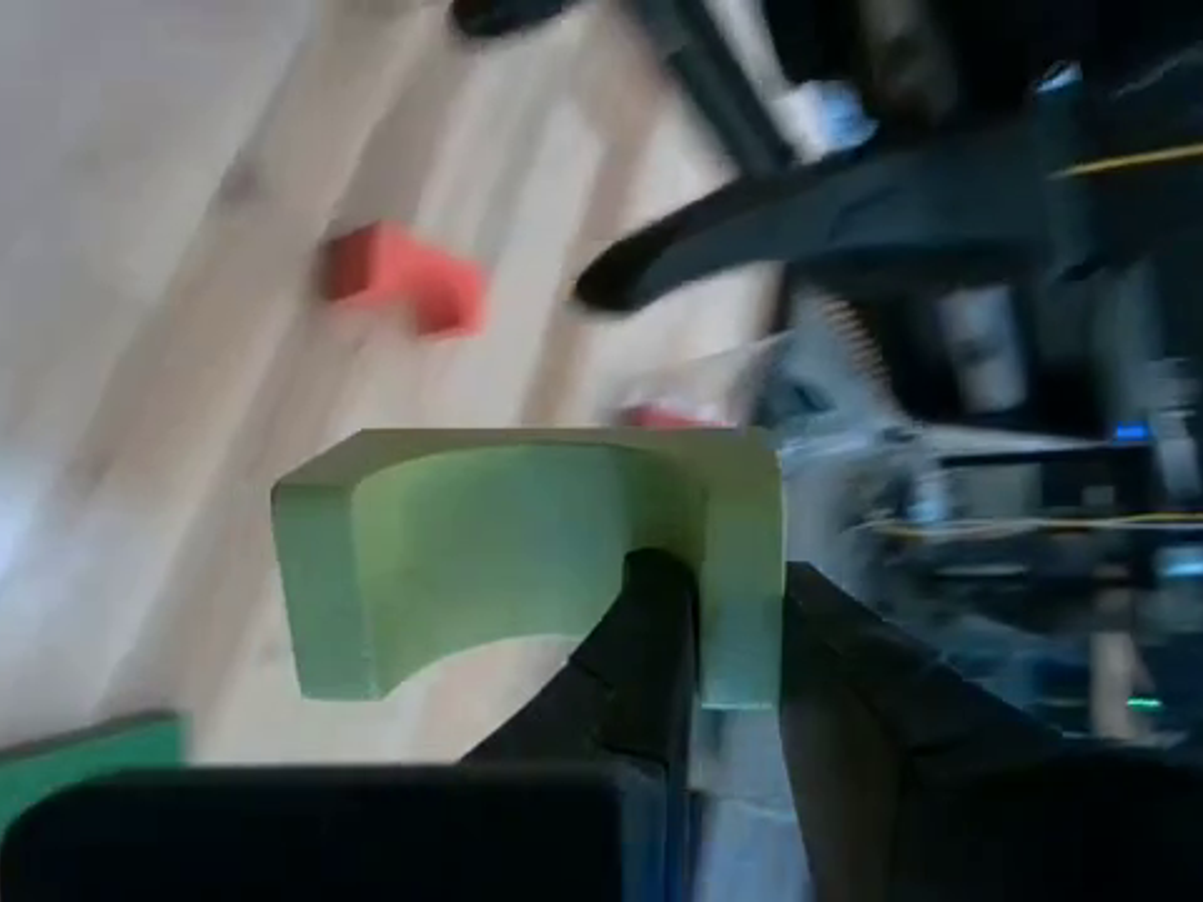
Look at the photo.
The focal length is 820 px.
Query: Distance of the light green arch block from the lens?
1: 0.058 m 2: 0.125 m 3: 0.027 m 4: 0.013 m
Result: 2: 0.125 m
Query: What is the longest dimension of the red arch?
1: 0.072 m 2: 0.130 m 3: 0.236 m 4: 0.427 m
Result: 1: 0.072 m
